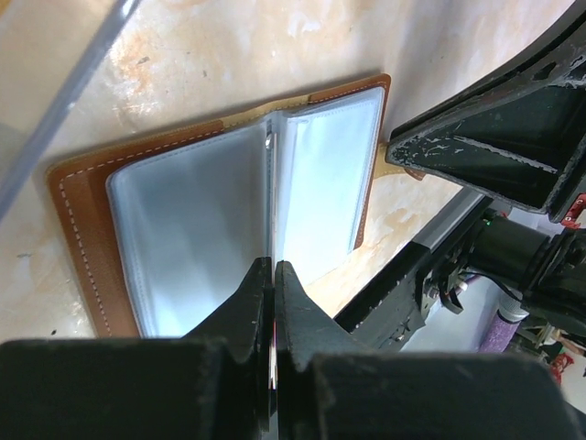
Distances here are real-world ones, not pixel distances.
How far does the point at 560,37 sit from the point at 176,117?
161 mm

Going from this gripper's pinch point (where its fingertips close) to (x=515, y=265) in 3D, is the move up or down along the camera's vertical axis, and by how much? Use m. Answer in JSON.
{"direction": "down", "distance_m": 0.023}

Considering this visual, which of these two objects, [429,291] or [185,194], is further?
[429,291]

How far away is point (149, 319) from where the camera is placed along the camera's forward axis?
0.480 ft

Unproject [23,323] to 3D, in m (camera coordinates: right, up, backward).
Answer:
(-0.084, -0.032, -0.118)

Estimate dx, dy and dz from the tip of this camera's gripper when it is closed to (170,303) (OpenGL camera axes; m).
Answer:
(-0.040, -0.013, -0.002)

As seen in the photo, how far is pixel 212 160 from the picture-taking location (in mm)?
138

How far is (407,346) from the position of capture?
43.4 cm

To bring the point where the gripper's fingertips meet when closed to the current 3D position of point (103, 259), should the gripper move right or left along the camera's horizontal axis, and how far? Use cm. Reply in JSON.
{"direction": "left", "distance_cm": 5.5}

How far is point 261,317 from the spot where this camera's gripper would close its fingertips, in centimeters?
5.8

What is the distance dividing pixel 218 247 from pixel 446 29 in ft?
0.589

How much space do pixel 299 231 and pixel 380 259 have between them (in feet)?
0.413

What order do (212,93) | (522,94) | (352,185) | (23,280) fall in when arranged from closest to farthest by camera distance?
(23,280) < (212,93) < (522,94) < (352,185)

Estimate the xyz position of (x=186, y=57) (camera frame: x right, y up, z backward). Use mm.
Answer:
(-33, 51, -121)

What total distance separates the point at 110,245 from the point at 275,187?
2.73 inches

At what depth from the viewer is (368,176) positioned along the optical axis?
21.6 centimetres

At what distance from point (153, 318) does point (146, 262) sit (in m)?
0.026

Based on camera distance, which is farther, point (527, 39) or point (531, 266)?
point (531, 266)

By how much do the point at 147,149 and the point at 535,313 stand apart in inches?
15.00

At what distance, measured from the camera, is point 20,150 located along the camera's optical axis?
0.322 ft

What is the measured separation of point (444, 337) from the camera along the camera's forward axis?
547 millimetres

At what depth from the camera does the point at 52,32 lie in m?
0.093

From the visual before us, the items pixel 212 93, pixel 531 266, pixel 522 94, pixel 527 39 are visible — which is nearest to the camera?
pixel 212 93

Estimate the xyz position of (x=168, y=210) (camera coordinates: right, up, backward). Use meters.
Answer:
(-0.043, 0.003, -0.133)

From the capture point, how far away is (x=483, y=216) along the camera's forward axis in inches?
15.86

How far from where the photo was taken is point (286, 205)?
17.5cm

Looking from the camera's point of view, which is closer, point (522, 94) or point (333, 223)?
point (522, 94)
